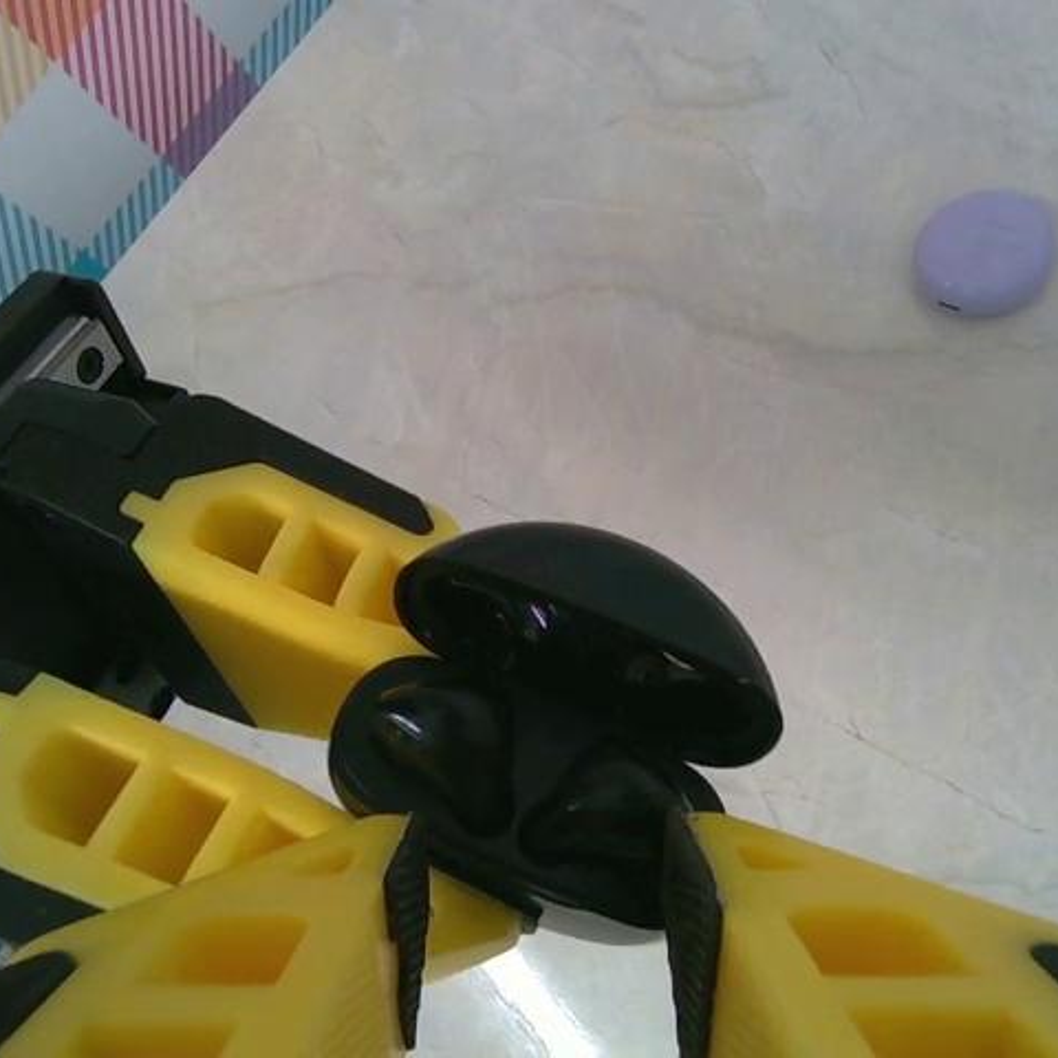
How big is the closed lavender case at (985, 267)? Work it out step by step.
Physical span: about 5.0 cm
Edge pixels: (985, 190), (985, 318)
Apparent span = 318 - 190 = 128 px
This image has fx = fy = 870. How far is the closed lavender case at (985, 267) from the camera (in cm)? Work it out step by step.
Distance from the camera = focal length * physical span / apparent span = 870 * 5.0 / 128 = 34.0 cm
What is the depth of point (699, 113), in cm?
42.1
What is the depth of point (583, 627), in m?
0.096
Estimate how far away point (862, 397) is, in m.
0.345
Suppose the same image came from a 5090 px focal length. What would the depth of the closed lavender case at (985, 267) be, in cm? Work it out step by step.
Distance from the camera = focal length * physical span / apparent span = 5090 * 5.0 / 128 = 198.8 cm
